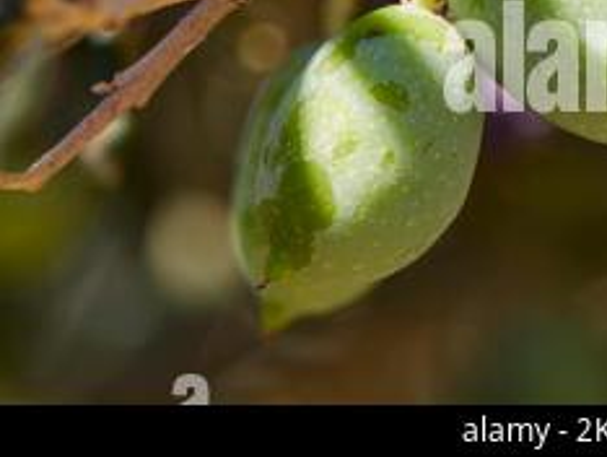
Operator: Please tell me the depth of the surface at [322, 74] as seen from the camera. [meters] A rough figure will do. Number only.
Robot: 0.22
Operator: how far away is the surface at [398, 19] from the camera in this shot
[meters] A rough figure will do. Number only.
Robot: 0.22
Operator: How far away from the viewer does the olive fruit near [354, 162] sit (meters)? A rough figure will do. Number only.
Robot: 0.21
